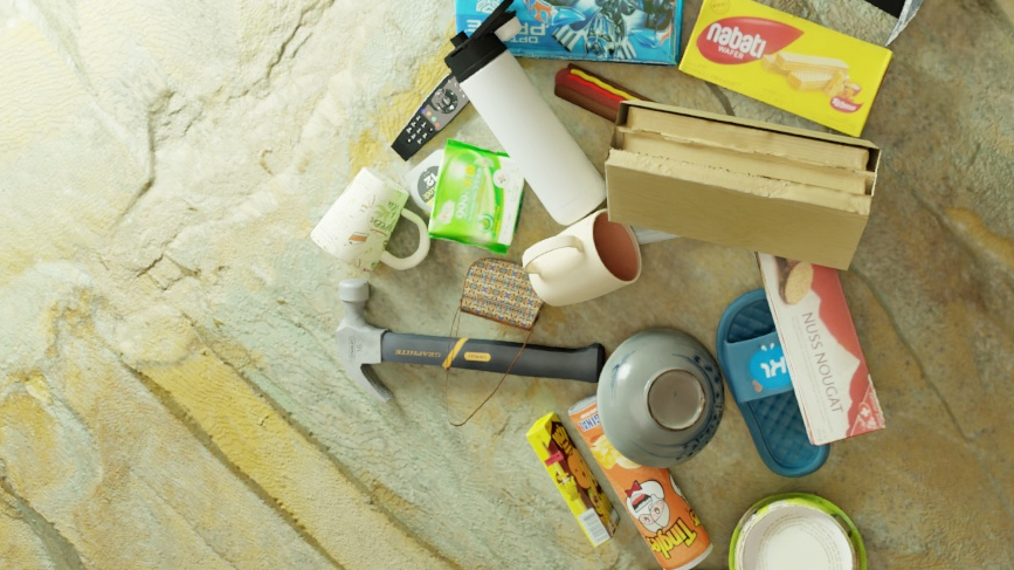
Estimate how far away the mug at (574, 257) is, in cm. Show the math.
Edge pixels: (531, 285), (636, 237)
Actual size across the view ≈ 12.2 cm
Size in the image = sqrt((636 - 531)^2 + (285 - 237)^2) = 115 px
Focal length ≈ 1070 px
Distance from the camera = focal length * actual size / size in the image = 1070 * 12.2 / 115 = 113.5 cm
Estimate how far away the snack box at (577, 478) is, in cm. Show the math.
Edge pixels: (537, 419), (610, 538)
Actual size across the view ≈ 15.7 cm
Size in the image = sqrt((610 - 537)^2 + (538 - 419)^2) = 140 px
Distance from the camera = focal length * actual size / size in the image = 1070 * 15.7 / 140 = 120.0 cm
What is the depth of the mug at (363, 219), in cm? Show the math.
Edge pixels: (337, 198), (419, 264)
Actual size across the view ≈ 11.8 cm
Size in the image = sqrt((419 - 337)^2 + (264 - 198)^2) = 105 px
Distance from the camera = focal length * actual size / size in the image = 1070 * 11.8 / 105 = 120.2 cm
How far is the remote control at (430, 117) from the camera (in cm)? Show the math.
Edge pixels: (395, 151), (459, 86)
Actual size across the view ≈ 10.3 cm
Size in the image = sqrt((459 - 395)^2 + (151 - 86)^2) = 91 px
Distance from the camera = focal length * actual size / size in the image = 1070 * 10.3 / 91 = 121.1 cm
